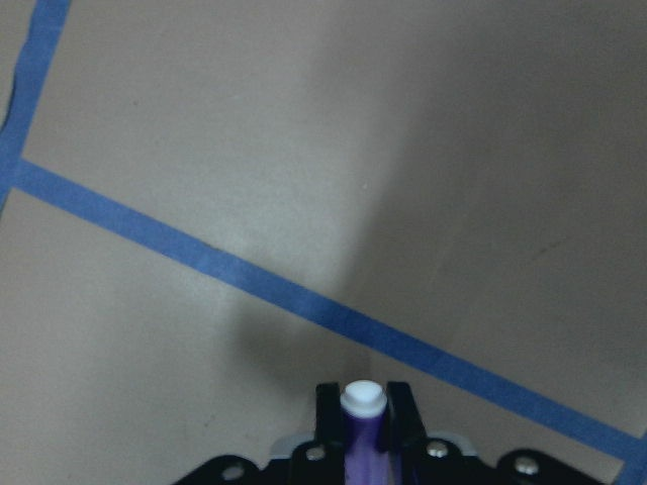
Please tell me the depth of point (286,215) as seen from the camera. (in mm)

around 154mm

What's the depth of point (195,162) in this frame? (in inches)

around 6.0in

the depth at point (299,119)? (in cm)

around 14.8cm

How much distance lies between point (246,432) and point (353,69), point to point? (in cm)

around 13.0cm

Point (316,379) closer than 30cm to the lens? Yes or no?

yes

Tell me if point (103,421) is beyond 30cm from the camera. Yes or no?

no

